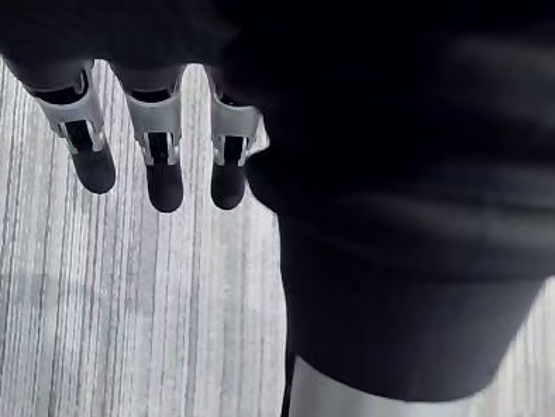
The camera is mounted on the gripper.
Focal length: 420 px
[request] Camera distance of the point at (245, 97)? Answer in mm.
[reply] 65 mm
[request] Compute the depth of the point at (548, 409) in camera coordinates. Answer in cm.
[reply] 88.7 cm
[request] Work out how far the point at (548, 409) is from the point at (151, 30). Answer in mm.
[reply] 1099 mm
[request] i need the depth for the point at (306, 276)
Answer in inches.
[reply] 2.5 in
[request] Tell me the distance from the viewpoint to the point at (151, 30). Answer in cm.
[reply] 7.3 cm
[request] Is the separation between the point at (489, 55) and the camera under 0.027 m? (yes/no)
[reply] No
